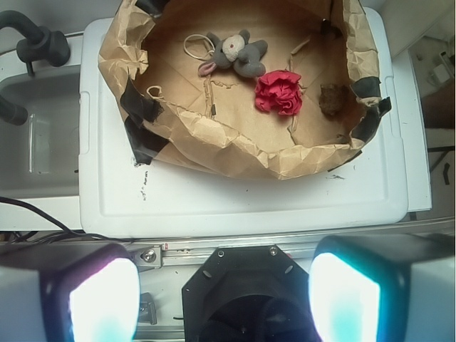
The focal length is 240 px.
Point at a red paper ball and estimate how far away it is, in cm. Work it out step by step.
Position in the image: (279, 92)
Opposite edges: (255, 92), (301, 92)
Apparent size = 301 - 255 = 46 px
Real size ≈ 5.4 cm
Depth = focal length × real size / apparent size = 240 × 5.4 / 46 = 28.2 cm
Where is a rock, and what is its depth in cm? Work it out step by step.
Position in the image: (330, 100)
Opposite edges: (329, 116), (334, 84)
Apparent size = √((334 - 329)² + (116 - 84)²) = 32 px
Real size ≈ 3.7 cm
Depth = focal length × real size / apparent size = 240 × 3.7 / 32 = 27.8 cm
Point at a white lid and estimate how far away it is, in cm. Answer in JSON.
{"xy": [236, 199], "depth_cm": 29.2}
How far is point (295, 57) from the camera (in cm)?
29.9
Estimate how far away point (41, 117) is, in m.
0.34
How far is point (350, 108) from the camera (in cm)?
27.1
